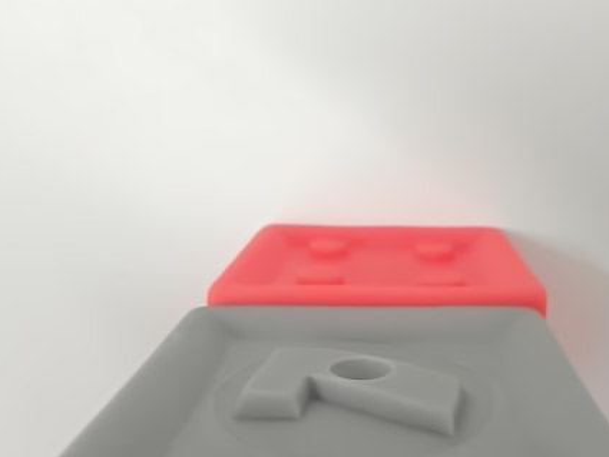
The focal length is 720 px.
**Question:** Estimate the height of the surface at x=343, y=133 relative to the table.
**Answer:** ~0.0 centimeters

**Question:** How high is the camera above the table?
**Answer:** ~16.2 centimeters

